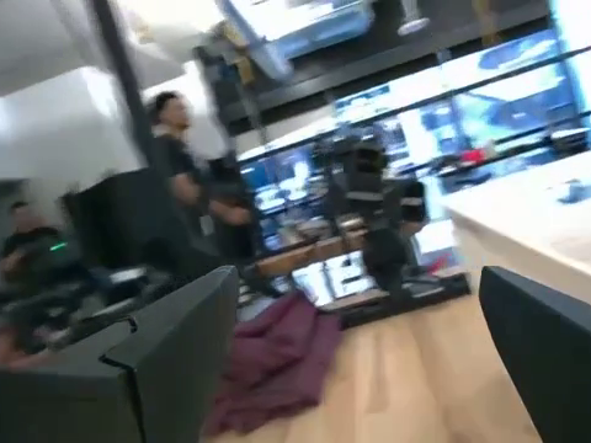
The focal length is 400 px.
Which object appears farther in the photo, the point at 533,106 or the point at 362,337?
the point at 533,106

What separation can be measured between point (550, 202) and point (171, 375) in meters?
0.48

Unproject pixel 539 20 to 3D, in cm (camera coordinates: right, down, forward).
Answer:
(254.6, -209.9, 393.9)

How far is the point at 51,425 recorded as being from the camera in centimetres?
4.6

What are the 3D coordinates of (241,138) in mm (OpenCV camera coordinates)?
(-577, -916, 4505)

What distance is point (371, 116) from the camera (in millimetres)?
4348

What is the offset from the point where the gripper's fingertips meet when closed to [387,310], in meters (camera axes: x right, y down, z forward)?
(0.153, 0.149, 0.633)

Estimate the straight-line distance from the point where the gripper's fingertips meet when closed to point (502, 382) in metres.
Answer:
0.43

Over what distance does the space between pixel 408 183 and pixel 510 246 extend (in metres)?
0.37

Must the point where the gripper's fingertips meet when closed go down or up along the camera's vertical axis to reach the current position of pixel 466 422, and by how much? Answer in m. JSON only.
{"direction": "down", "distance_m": 0.189}

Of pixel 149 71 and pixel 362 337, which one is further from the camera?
pixel 149 71

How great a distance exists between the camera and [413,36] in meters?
4.18

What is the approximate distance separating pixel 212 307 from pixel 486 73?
4.76 m

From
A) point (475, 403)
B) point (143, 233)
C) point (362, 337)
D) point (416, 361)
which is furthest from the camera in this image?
point (143, 233)

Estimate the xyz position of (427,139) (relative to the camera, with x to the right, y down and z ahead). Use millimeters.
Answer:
(1438, -887, 4241)

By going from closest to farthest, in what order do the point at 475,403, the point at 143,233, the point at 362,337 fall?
the point at 475,403
the point at 362,337
the point at 143,233

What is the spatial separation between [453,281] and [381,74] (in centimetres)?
399.0

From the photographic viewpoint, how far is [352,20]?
13.407 ft

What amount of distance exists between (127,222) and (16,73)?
2.01m

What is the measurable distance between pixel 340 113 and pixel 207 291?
4509 millimetres

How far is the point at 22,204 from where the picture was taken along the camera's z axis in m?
4.07

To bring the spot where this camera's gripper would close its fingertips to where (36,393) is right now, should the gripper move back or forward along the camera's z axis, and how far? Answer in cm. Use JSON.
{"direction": "back", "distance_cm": 6.3}

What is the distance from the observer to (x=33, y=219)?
4006 millimetres

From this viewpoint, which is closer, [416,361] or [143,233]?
[416,361]

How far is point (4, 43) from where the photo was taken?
3.77 m

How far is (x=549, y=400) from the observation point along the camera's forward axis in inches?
2.99

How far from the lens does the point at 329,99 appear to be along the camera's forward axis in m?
4.42
